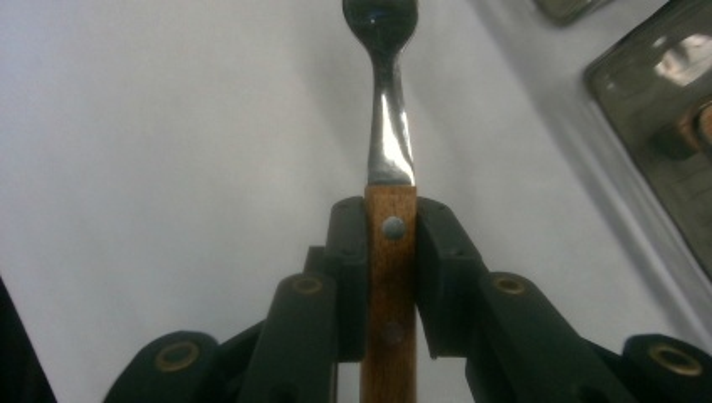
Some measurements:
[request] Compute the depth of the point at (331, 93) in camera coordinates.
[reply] about 154 millimeters
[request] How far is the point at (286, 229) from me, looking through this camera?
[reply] about 145 millimeters
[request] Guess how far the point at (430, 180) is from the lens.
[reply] about 151 millimeters
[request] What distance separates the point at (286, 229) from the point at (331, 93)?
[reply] about 60 millimeters
